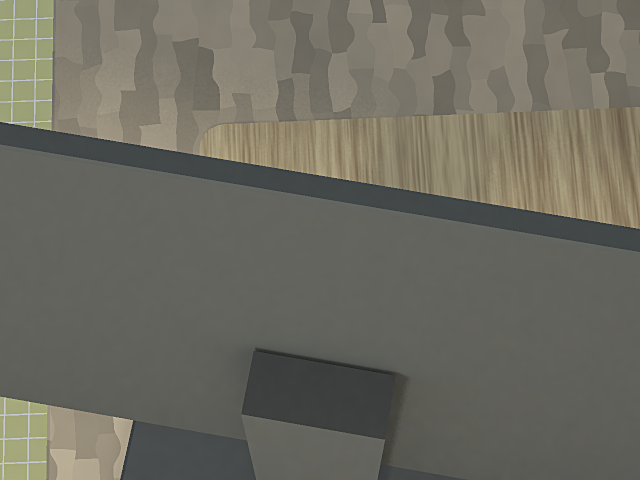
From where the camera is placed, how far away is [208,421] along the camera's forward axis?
0.753 meters

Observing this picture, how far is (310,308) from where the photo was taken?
0.534m

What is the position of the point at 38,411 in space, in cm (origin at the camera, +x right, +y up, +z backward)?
(-28.6, -17.5, -159.5)

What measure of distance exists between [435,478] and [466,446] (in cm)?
15.7

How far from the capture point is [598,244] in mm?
427

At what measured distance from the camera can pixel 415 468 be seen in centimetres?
77.2

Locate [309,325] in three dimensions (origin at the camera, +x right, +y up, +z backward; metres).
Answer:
(-0.004, -0.030, -0.555)

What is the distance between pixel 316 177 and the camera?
43.3 cm

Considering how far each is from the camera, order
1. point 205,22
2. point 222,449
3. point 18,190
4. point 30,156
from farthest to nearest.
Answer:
point 205,22 → point 222,449 → point 18,190 → point 30,156

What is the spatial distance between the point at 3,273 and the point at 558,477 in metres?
0.297

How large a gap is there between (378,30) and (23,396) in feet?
1.065

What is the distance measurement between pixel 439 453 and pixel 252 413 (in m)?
0.162

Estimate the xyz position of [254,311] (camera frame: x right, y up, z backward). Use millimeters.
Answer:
(-23, -25, -550)

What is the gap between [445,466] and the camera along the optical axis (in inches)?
29.67

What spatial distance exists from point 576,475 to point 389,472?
15.9cm

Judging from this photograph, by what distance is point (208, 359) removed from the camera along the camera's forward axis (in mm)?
632

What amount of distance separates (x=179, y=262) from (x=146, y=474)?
368 mm

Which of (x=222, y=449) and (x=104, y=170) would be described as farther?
(x=222, y=449)

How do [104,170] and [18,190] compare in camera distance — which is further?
[18,190]

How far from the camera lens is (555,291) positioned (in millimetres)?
468

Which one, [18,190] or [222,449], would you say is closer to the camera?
[18,190]

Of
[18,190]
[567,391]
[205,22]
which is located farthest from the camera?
[205,22]

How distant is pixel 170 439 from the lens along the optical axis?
0.861 metres
